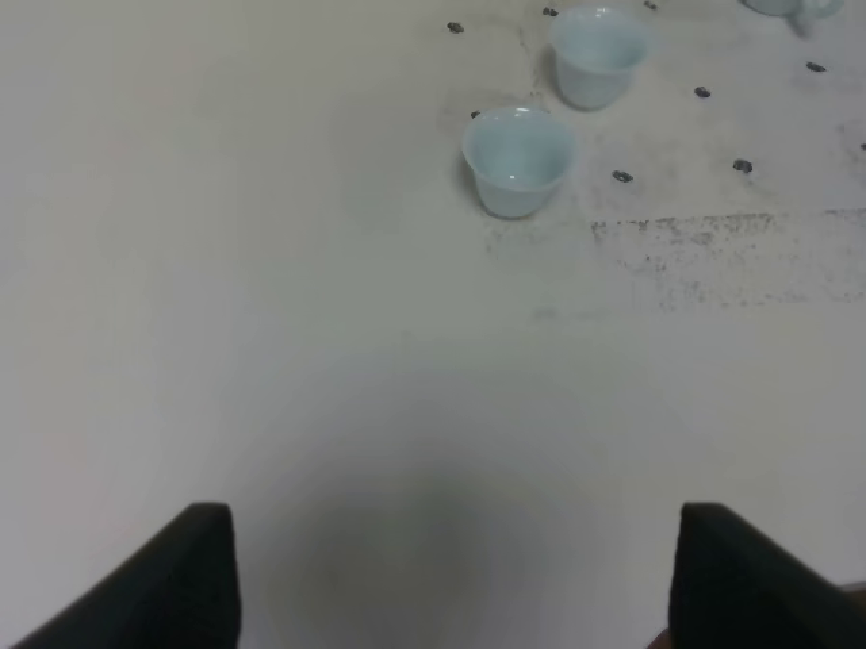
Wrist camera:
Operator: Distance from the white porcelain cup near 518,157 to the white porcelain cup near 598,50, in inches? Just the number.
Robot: 3.7
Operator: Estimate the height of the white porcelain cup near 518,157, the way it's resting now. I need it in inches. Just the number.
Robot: 1.6
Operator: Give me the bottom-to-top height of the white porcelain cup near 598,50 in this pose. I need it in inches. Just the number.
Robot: 1.5
